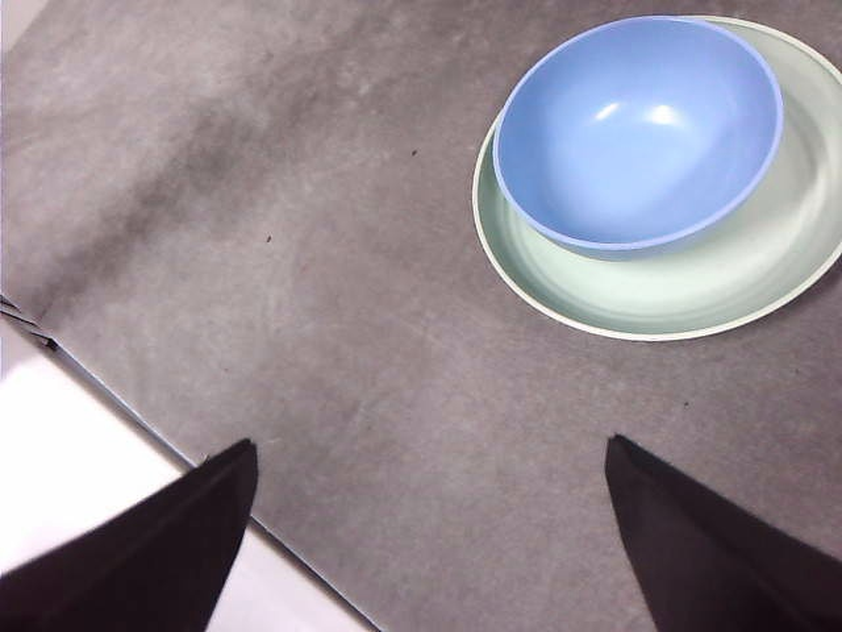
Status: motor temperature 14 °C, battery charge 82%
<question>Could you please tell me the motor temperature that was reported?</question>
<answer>The reported motor temperature is 14 °C.</answer>
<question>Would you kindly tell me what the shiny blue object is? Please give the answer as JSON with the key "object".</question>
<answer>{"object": "bowl"}</answer>
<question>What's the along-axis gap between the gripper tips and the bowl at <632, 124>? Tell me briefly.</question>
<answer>Approximately 27.9 centimeters.</answer>
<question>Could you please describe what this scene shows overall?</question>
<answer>A blue bowl rests on a pale green dish, set on a mottled grey-brown surface. Two dark gripper fingers reach in from the bottom of the picture, and a bright white area lies beyond the surface's edge at the lower left.</answer>
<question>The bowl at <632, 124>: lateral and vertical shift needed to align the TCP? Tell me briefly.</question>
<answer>12.3 centimeters to the right and 4.8 centimeters up.</answer>
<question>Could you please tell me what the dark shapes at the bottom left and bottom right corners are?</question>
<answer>The gripper's fingers</answer>
